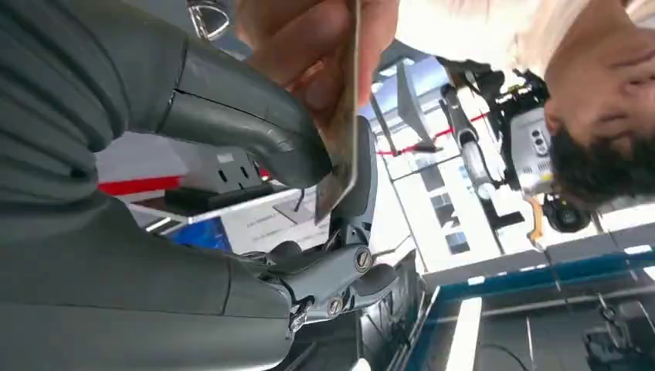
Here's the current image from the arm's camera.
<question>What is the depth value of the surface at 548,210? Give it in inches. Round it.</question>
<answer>69</answer>
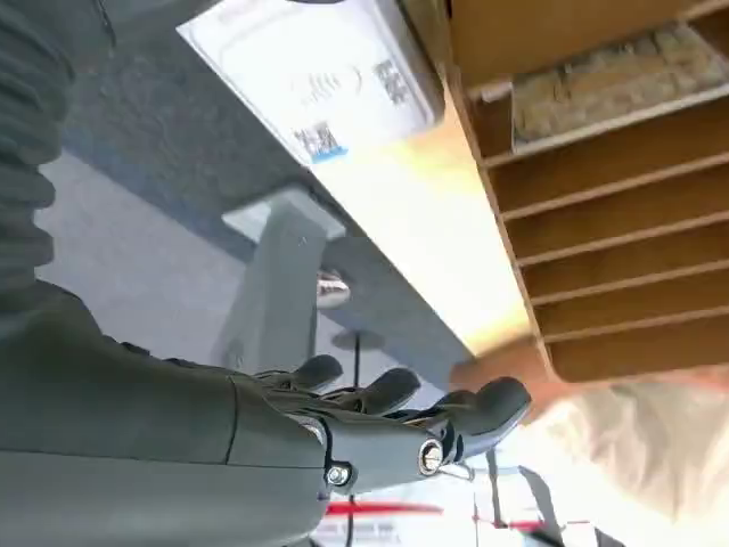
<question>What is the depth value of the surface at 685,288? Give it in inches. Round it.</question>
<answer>9</answer>
